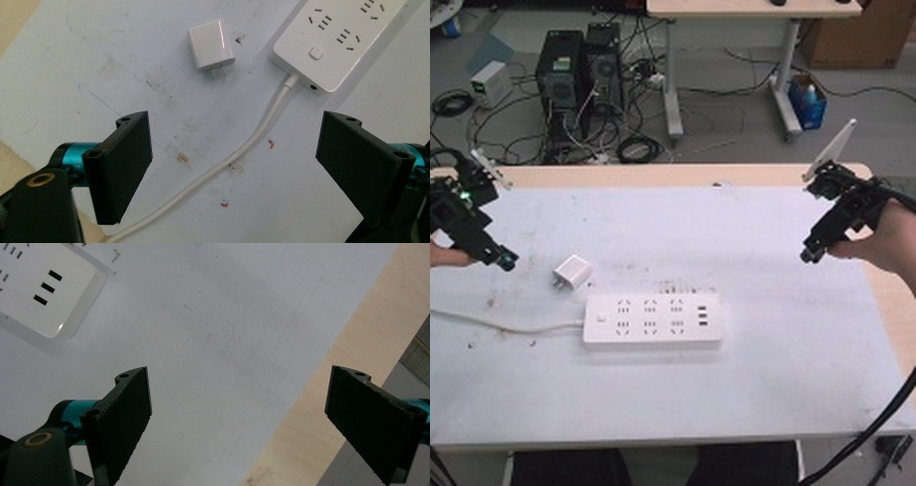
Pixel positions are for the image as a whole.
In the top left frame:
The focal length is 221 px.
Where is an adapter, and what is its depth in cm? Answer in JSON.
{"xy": [211, 45], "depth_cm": 25.0}
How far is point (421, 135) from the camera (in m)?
0.264
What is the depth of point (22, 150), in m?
0.292
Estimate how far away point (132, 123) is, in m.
0.092
